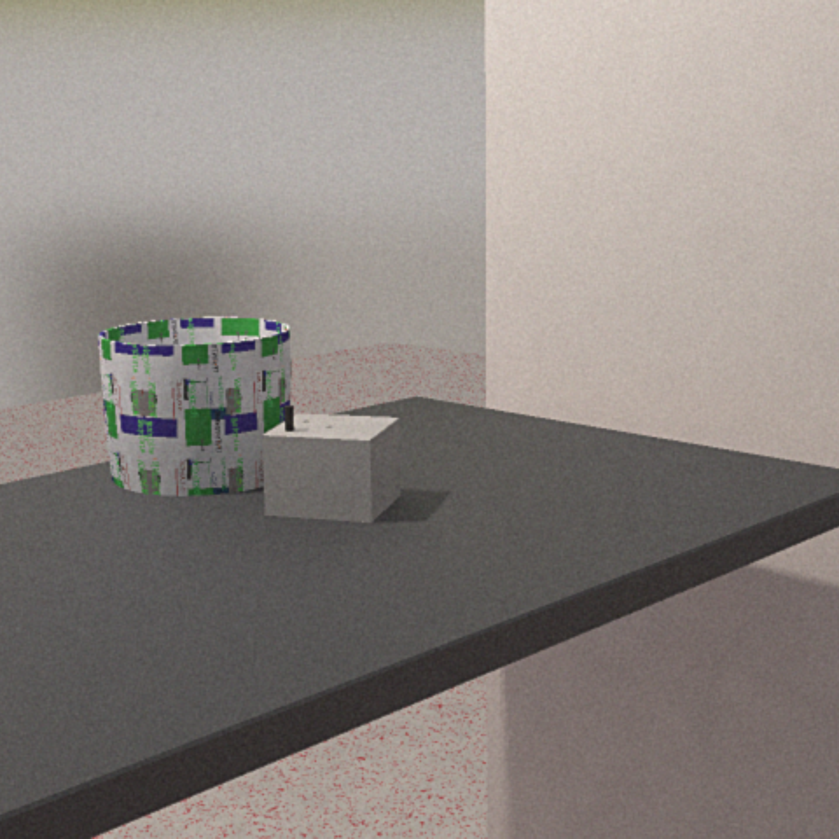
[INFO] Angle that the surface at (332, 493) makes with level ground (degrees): 90
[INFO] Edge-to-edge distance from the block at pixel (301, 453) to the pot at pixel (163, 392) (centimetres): 2.9
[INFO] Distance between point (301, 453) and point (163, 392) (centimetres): 14.3
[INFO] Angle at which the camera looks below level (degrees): 12
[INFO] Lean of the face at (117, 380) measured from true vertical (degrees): 1
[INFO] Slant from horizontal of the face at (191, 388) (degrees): 89
